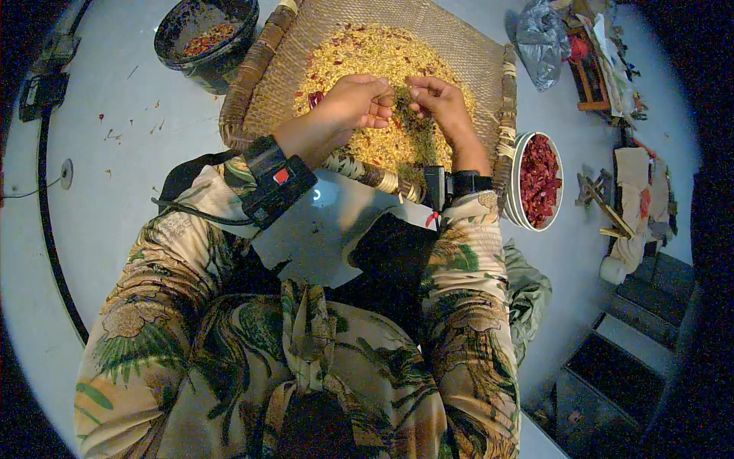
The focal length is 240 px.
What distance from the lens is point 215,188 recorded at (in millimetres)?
199

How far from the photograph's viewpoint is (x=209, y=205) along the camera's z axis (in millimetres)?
195

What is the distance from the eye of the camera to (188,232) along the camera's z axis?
18.4 cm

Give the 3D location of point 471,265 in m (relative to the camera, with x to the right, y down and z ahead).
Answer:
(0.159, 0.051, 0.280)

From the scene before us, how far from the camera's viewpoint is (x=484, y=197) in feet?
0.921

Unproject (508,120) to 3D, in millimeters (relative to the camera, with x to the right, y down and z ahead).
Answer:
(370, -252, 422)

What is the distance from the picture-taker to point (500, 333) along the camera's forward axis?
8.14 inches

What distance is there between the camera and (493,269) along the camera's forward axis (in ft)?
0.874

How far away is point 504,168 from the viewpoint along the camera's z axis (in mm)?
423

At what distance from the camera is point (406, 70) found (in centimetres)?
40.0

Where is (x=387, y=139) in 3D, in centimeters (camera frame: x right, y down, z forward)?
(7.2, -17.6, 44.5)

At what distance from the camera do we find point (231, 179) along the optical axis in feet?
0.662
